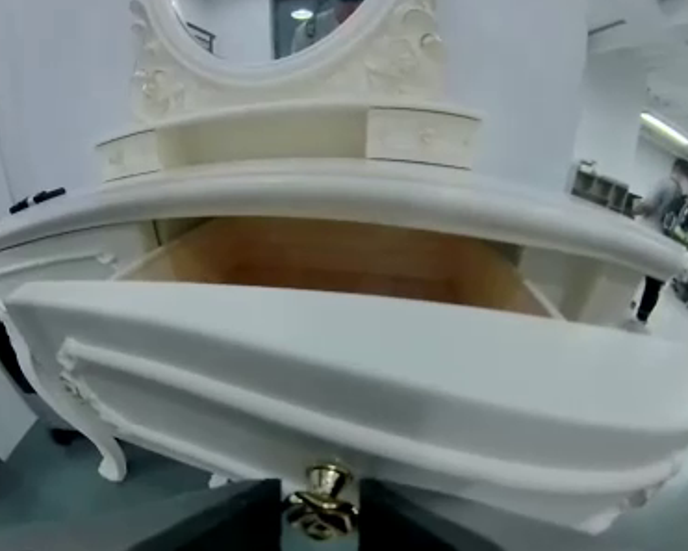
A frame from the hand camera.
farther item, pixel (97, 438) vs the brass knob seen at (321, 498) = Pixel (97, 438).
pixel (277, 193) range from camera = 7.2 in.
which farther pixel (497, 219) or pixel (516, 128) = Pixel (516, 128).
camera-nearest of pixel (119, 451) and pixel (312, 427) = Pixel (312, 427).
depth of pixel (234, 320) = 3.4 in.
